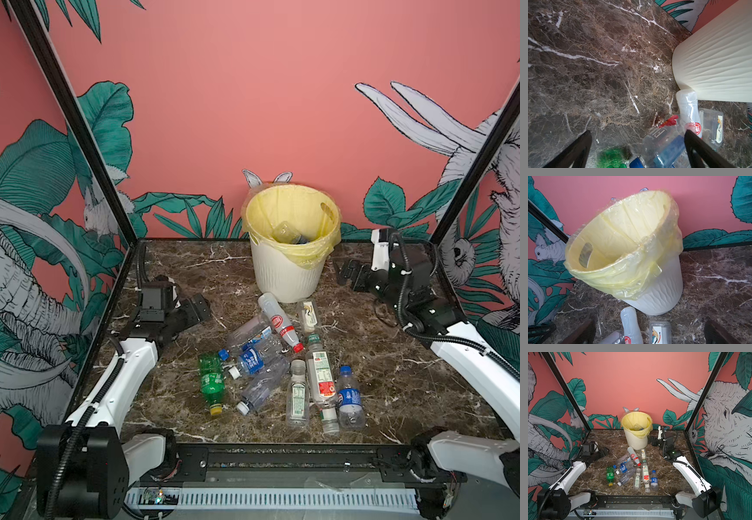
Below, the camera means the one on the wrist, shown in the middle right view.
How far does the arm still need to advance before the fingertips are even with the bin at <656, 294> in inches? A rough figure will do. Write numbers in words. Six inches
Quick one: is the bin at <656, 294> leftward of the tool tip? No
